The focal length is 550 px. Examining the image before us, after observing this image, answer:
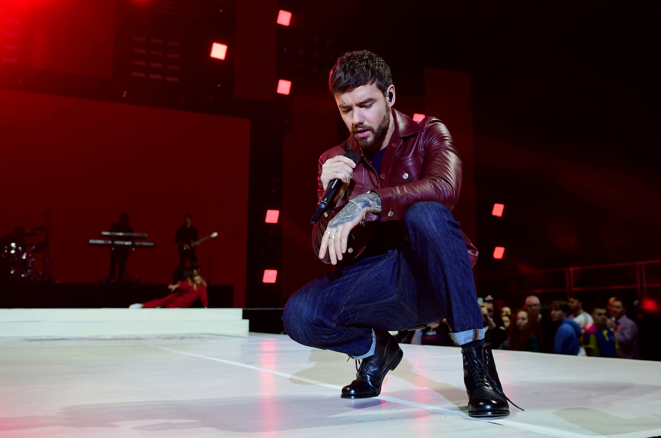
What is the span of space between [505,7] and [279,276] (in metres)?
4.25

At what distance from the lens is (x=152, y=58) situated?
7367 millimetres

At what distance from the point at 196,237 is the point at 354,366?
20.5ft

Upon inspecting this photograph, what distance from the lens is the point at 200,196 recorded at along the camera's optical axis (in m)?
8.88

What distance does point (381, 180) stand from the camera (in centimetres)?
142

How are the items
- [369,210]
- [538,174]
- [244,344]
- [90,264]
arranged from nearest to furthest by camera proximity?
[369,210]
[244,344]
[538,174]
[90,264]

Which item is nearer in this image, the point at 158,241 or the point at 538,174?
the point at 538,174

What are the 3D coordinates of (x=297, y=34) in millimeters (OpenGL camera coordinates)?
(-420, 2366, -7043)

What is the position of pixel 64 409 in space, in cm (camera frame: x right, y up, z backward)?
(-59, -42, -121)

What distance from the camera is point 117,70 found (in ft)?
24.1

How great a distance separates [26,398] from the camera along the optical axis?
138 cm

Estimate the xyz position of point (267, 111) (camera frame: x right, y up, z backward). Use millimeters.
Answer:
(-918, 1558, -7969)

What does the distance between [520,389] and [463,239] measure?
55 centimetres

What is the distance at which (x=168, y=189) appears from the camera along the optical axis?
873 centimetres

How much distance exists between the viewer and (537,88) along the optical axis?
6.00m

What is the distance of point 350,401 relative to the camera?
1.31 meters

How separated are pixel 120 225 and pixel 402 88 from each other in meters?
4.30

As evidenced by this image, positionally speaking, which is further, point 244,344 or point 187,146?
point 187,146

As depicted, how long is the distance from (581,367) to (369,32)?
535 centimetres

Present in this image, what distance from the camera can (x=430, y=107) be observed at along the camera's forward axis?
8.17m

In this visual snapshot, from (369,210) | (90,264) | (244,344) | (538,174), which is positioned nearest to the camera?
(369,210)

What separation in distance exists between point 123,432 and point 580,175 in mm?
6155

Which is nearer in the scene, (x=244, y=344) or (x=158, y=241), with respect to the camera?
(x=244, y=344)
